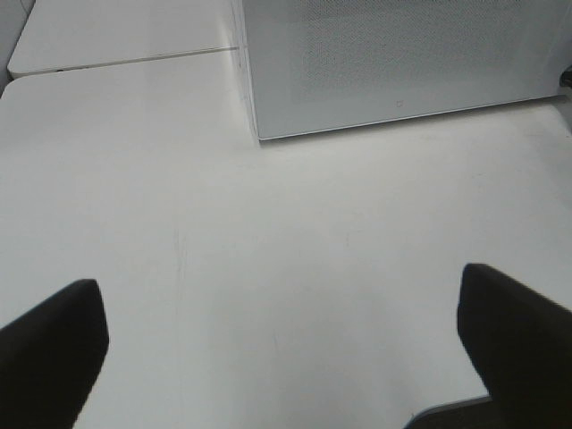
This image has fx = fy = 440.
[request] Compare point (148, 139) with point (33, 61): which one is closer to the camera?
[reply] Point (148, 139).
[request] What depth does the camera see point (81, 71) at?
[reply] 26 in.
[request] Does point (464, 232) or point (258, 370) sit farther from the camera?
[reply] Point (464, 232).
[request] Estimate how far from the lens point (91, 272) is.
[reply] 17 in.
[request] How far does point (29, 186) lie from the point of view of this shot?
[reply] 20 in.
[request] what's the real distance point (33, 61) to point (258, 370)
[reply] 24 in.
